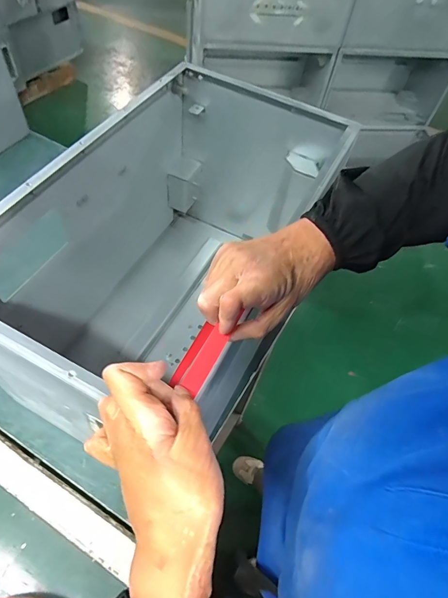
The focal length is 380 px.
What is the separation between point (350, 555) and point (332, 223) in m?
0.252

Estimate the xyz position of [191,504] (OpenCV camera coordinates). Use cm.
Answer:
(-1.9, 12.1, 21.1)

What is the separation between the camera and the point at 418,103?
2.011 metres

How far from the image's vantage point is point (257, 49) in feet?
5.011

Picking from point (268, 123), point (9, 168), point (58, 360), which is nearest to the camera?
point (58, 360)

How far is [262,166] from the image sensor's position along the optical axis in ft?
2.554

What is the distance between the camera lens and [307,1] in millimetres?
1371

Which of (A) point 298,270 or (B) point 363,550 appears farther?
(A) point 298,270

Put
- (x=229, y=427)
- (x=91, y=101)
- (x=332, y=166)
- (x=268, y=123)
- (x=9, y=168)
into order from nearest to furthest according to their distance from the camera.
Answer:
(x=332, y=166)
(x=268, y=123)
(x=9, y=168)
(x=229, y=427)
(x=91, y=101)

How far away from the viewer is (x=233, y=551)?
3.321ft

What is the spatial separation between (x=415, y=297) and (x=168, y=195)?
1.293 meters

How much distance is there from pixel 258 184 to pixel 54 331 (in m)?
0.501

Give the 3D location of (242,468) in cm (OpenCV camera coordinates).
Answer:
(6.1, 57.2, 122.5)

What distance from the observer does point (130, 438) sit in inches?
9.25

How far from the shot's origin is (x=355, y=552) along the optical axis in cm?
23.5

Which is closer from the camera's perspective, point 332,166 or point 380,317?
point 332,166

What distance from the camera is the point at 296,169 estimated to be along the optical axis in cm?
64.6

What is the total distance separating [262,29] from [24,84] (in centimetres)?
139.7

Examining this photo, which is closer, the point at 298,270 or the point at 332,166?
the point at 298,270

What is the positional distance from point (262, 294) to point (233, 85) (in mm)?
458

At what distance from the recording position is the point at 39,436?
1.867 ft

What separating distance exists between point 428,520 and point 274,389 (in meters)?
1.264

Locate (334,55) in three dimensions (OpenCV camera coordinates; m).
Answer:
(0.416, -0.914, 1.553)
